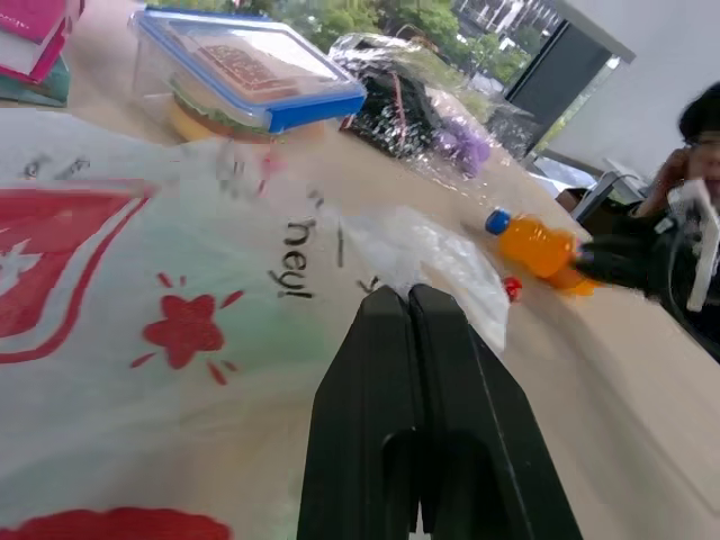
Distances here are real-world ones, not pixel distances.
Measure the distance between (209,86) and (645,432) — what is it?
1.511ft

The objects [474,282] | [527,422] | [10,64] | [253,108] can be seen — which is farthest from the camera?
[253,108]

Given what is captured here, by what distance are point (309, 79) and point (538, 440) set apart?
396 mm

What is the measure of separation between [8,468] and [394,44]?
60.2 centimetres

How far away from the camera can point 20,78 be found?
244 millimetres

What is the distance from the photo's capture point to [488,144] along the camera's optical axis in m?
0.619

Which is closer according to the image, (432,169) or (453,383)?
(453,383)

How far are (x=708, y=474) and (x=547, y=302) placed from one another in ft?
0.669

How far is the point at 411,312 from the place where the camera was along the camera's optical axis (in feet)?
0.277

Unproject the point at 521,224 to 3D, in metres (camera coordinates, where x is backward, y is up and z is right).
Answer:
(-0.472, 0.050, 0.172)

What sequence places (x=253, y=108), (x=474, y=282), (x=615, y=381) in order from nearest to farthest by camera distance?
(x=474, y=282) < (x=253, y=108) < (x=615, y=381)

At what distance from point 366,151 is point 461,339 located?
17.96 inches

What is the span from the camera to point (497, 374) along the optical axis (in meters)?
0.068

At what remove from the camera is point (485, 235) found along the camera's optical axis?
19.72 inches

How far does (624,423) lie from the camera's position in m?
0.386

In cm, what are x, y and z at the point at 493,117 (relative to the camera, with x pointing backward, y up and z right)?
(-63.5, 22.2, 19.2)

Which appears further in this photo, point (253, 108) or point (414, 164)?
point (414, 164)

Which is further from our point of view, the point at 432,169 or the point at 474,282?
the point at 432,169

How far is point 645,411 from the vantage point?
0.415m

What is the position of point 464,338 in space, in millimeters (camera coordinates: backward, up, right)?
(-73, -11, 17)

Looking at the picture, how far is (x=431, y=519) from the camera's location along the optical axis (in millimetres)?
63

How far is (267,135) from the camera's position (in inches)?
13.23
